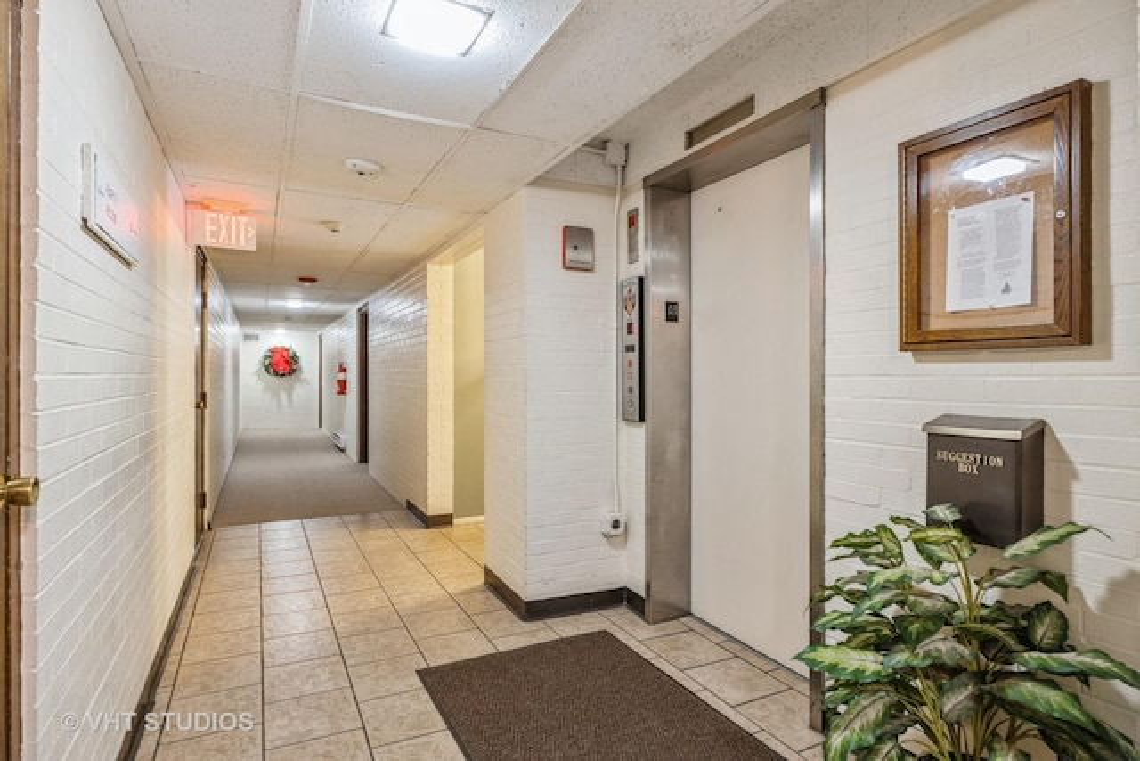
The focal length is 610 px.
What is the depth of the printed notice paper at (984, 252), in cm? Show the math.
Edge pixels: (990, 199), (990, 309)
Real size ≈ 29.8 cm
Apparent size = 309 − 199 = 110 px
Distance = focal length × real size ÷ apparent size = 610 × 29.8 ÷ 110 = 165.3 cm
